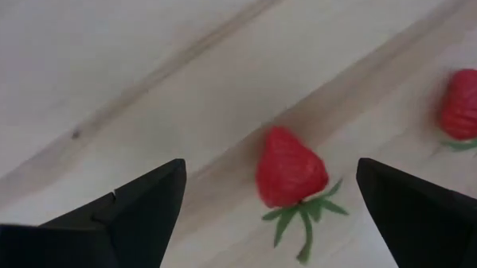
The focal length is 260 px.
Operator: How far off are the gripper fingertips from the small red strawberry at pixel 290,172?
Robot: 0.01 m
